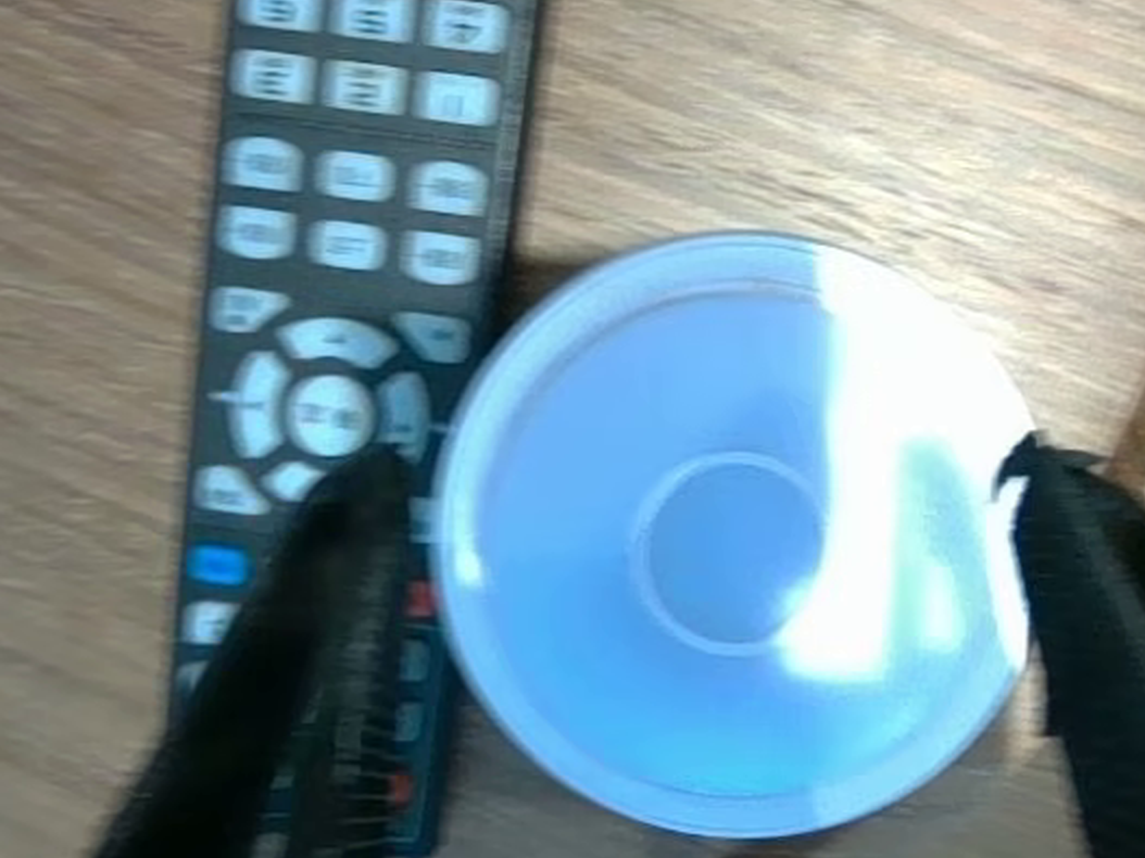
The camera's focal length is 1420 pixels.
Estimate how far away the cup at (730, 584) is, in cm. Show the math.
Actual size: about 7.5 cm
Opposite edges: (725, 837), (737, 233)
Size in the image = sqrt((737 - 725)^2 + (837 - 233)^2) = 604 px
Distance = focal length * actual size / size in the image = 1420 * 7.5 / 604 = 17.6 cm
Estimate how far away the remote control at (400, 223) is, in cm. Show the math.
Actual size: about 4.5 cm
Opposite edges: (210, 206), (507, 234)
Size in the image = sqrt((507 - 210)^2 + (234 - 206)^2) = 298 px
Distance = focal length * actual size / size in the image = 1420 * 4.5 / 298 = 21.4 cm
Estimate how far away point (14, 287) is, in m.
0.24
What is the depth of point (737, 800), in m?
0.18
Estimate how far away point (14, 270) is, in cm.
24.1
